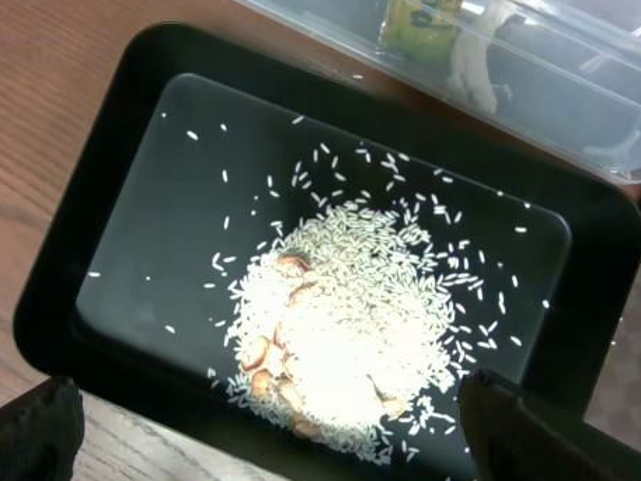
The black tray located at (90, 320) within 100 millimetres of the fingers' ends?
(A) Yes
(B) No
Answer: (B)
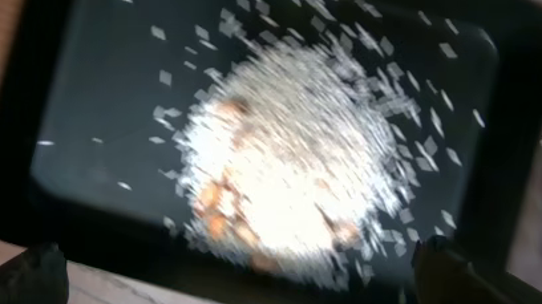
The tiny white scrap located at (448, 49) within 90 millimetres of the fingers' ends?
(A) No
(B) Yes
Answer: (A)
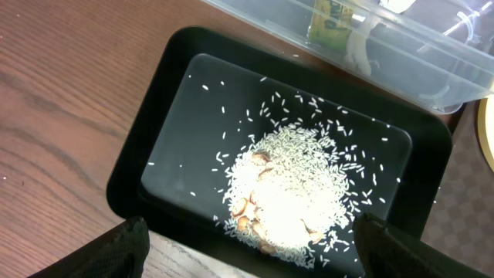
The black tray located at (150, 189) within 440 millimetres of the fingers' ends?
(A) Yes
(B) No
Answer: (A)
